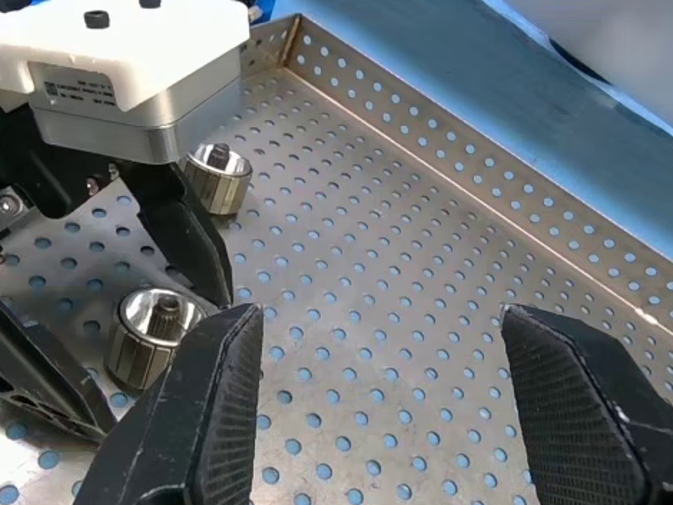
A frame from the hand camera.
How much distance separates the camera from the point at (27, 499)?
17.9 cm.
How much distance separates the camera from the point at (541, 35)?
60.9 cm.
How much distance separates the camera from the point at (143, 472)?
5.9 cm.
How much distance separates the camera from the point at (642, 37)?
55.5 cm.
How much distance separates the camera from the point at (620, 32)?
56.3 cm.
